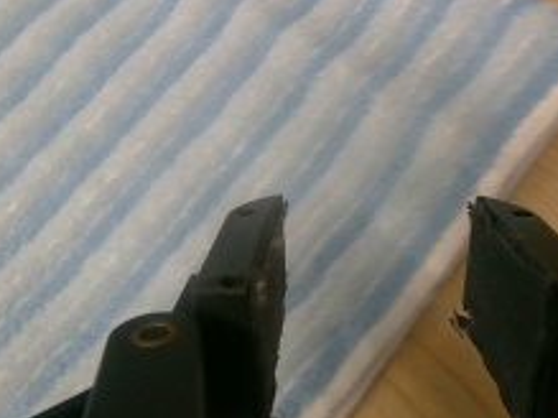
Question: Say the depth of the spot at pixel (x=72, y=172). Use centimetres. A rough figure will do.
Answer: Roughly 18 cm

Question: I'd like to know the distance between the spot at pixel (x=72, y=172) and the spot at pixel (x=452, y=11). Use centimetres. A rough figure will do.
Answer: Roughly 13 cm

Question: From the camera's point of view, is the spot at pixel (x=452, y=103) more than 9 cm away? True or false?
Answer: True

Question: What's the depth of the spot at pixel (x=62, y=177) in this frame, in centimetres? A rough figure will do.
Answer: Roughly 18 cm

Question: I'd like the distance from the camera to the spot at pixel (x=85, y=19). Use centimetres. A rough figure will do.
Answer: Roughly 20 cm

Question: Is the spot at pixel (x=370, y=202) in excess of 40 cm from the lens? True or false?
Answer: False

Question: 9.5 cm — is the spot at pixel (x=452, y=11) closer than that to the camera? True or false?
Answer: False

